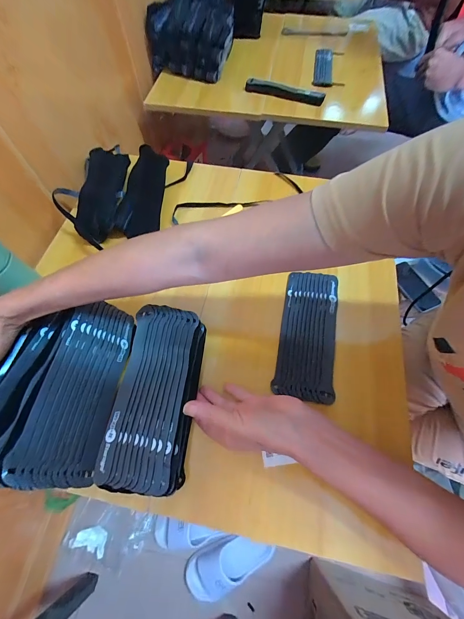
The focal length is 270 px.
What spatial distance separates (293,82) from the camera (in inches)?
40.95

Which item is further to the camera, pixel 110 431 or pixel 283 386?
pixel 283 386

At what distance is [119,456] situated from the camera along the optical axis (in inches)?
10.79

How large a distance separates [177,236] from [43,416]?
23.2 cm

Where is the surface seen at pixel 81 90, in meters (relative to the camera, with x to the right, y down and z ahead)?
(-0.407, -0.593, 0.719)

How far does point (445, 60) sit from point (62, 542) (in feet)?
5.27

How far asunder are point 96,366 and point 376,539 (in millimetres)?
364

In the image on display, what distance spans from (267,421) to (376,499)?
113 millimetres

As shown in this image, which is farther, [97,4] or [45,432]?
[97,4]

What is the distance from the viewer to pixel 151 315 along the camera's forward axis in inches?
13.72

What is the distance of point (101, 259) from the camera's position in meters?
0.25

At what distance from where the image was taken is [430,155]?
0.547 ft

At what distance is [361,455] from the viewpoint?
0.797 feet

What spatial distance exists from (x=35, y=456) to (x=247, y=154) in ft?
3.93

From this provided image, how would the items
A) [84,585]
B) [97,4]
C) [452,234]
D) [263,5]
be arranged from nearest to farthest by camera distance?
[452,234], [97,4], [84,585], [263,5]

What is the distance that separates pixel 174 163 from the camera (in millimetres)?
544

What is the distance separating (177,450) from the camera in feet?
0.97

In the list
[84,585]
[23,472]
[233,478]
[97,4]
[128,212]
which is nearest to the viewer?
[23,472]

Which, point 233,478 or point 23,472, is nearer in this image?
point 23,472

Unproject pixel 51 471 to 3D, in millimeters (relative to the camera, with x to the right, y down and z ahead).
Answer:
(-176, 157, 258)

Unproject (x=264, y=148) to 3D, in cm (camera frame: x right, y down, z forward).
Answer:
(13.6, -66.7, 110.1)

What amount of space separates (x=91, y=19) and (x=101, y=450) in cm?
84.5

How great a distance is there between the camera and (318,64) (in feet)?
2.58
